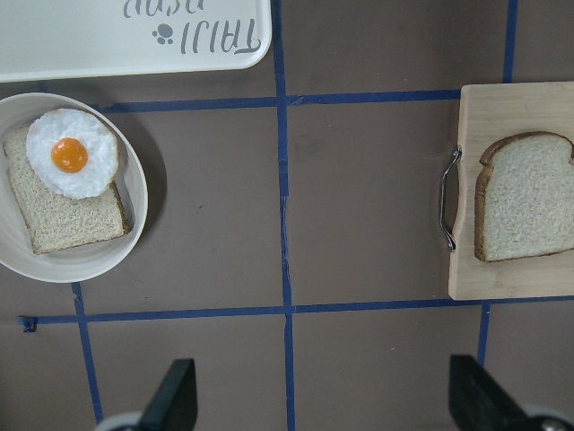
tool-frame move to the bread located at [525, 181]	right: 23 cm, up: 7 cm and forward: 28 cm
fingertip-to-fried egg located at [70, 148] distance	36 cm
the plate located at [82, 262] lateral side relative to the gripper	left
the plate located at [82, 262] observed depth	45 cm
